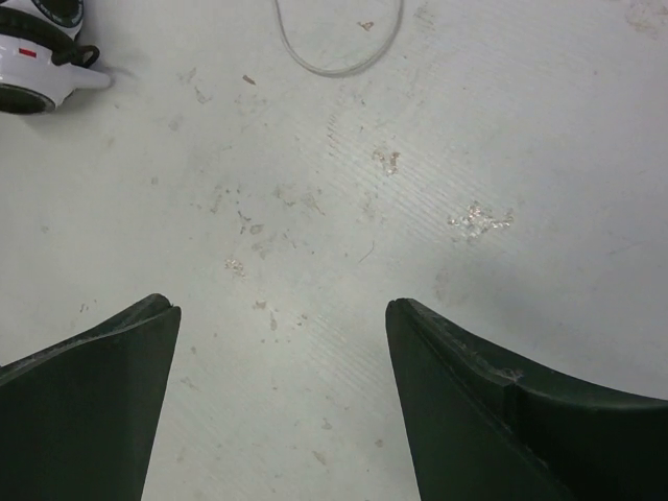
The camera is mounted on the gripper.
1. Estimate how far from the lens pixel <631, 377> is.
27 cm
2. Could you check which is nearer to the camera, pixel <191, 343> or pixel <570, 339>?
Pixel <570, 339>
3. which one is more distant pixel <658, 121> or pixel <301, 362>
Pixel <301, 362>
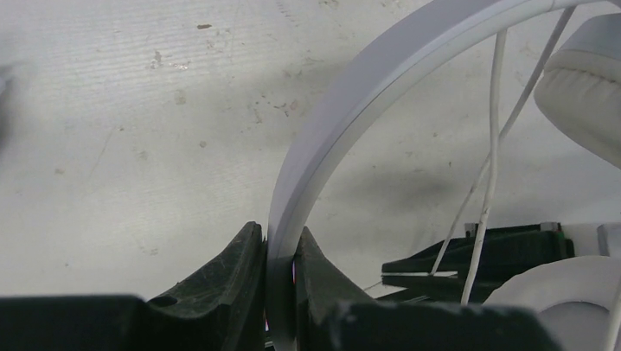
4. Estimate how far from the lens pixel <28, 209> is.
34 cm
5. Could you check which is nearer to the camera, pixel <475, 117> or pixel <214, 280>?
Pixel <214, 280>
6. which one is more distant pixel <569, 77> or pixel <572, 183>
Pixel <572, 183>
